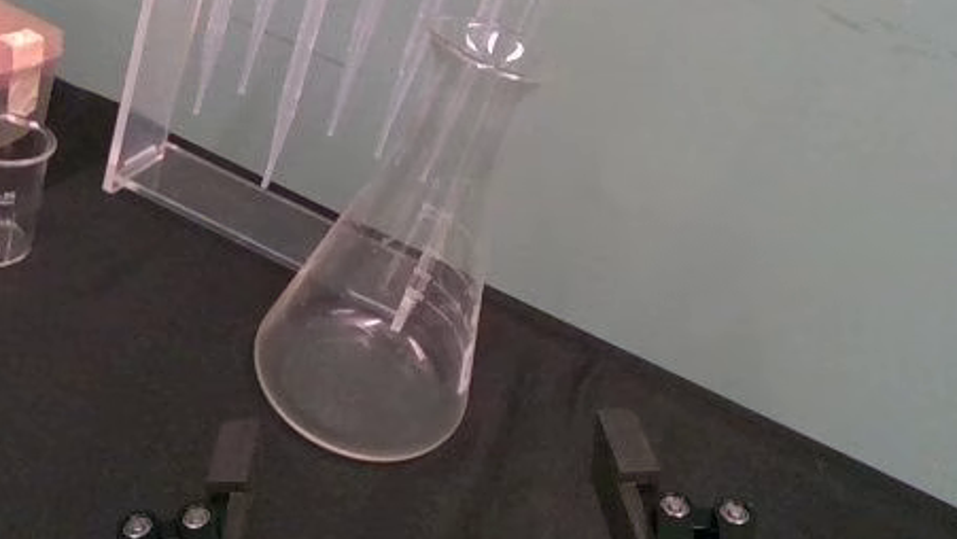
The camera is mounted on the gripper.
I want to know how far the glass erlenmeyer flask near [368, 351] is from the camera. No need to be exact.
316 mm
